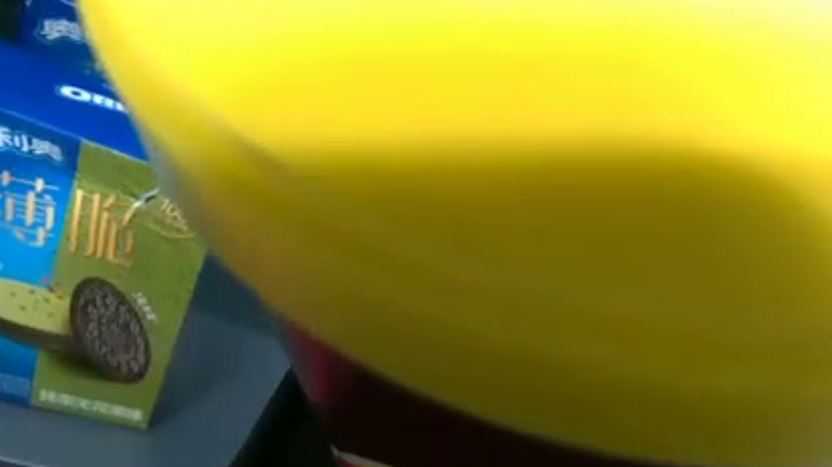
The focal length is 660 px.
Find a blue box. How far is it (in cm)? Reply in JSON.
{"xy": [43, 234], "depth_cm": 21.7}
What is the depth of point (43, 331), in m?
0.24
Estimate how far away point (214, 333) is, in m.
0.34
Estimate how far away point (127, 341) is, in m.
0.24
